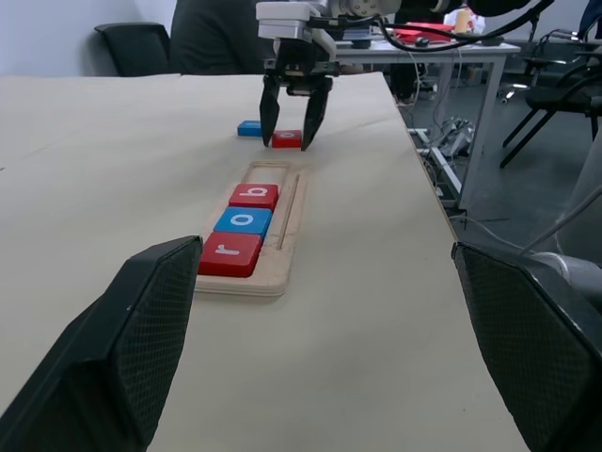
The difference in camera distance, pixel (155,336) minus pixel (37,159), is -0.287 m.
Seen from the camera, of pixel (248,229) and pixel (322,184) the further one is pixel (322,184).
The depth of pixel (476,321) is 0.089 m.
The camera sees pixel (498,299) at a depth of 0.079 m.
